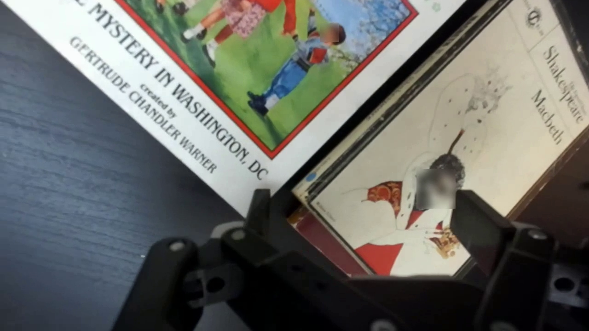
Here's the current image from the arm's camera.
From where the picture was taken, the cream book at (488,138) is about 7.4 in away.
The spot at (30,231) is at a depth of 5.9 in.
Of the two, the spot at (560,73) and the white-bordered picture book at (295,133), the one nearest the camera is the white-bordered picture book at (295,133).
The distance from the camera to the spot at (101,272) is 6.4 in.
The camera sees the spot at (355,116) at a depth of 7.0 in.
